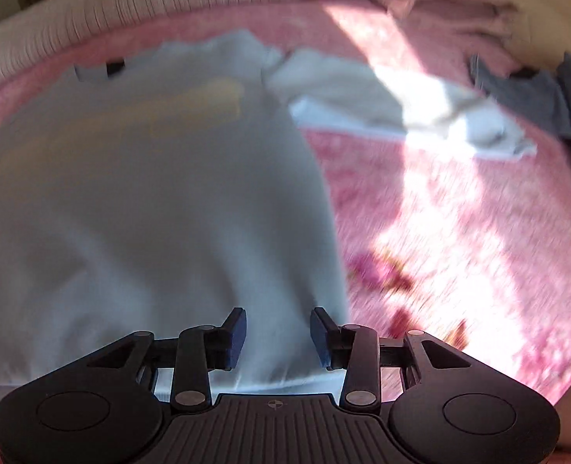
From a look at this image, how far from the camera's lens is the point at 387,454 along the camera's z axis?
39 mm

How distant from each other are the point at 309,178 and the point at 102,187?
0.17m

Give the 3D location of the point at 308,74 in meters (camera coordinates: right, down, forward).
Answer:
(0.027, -0.176, 0.292)

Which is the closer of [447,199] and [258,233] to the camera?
[258,233]

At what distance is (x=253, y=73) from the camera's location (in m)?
0.28

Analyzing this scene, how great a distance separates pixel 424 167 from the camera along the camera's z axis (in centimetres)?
25.2

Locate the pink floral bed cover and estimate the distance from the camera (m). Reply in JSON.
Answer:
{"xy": [451, 228], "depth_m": 0.220}

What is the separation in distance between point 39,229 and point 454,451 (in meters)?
0.28

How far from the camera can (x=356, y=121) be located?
0.27 meters

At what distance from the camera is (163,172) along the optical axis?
208mm

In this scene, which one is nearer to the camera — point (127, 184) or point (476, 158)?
point (127, 184)

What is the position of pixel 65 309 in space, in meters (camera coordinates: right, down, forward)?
(-0.155, 0.052, 0.157)

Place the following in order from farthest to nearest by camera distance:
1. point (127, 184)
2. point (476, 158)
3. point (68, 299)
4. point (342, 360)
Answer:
point (476, 158), point (127, 184), point (68, 299), point (342, 360)

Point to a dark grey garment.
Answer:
(529, 92)

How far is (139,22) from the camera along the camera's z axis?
0.43m

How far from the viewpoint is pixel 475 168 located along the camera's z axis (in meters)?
0.26

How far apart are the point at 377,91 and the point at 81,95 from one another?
0.36m

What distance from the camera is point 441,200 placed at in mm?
234

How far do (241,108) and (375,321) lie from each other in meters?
0.21
